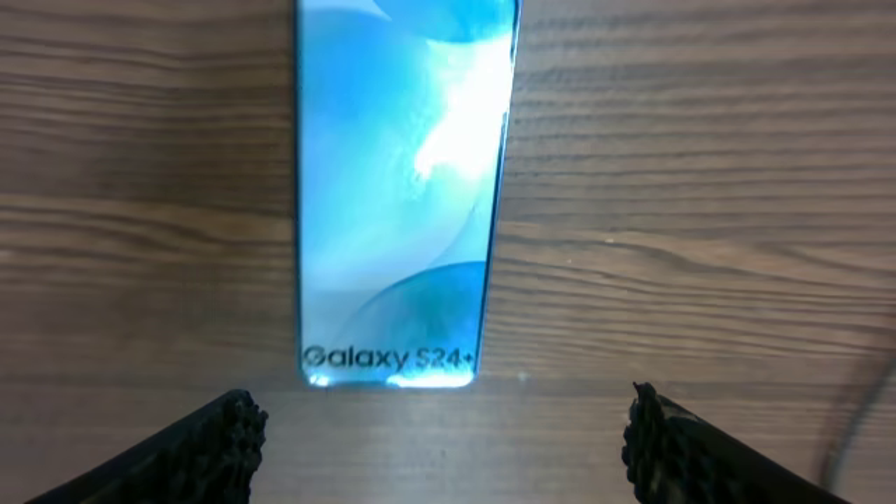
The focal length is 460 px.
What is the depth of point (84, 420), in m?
0.187
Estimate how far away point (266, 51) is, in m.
0.156
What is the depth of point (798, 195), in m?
0.203
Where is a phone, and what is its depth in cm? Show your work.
Pixel: (406, 60)
Edge pixels: (297, 193), (497, 193)
Apparent size = 497 − 297 = 200 px
True size ≈ 7.4 cm
Distance from the camera = focal length × true size / apparent size = 460 × 7.4 / 200 = 17.0 cm
